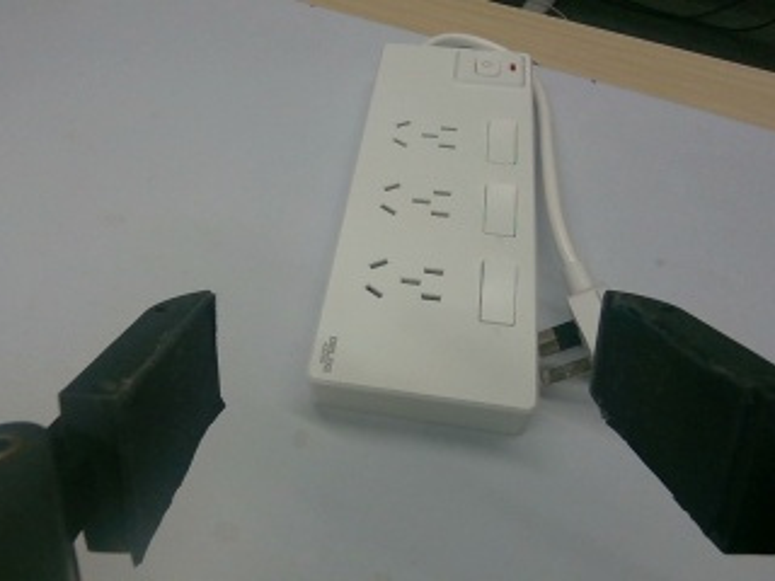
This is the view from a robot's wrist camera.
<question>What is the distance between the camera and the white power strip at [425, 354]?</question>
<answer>That's 20 centimeters.</answer>
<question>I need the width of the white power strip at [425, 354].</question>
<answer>Looks like 8 centimeters.</answer>
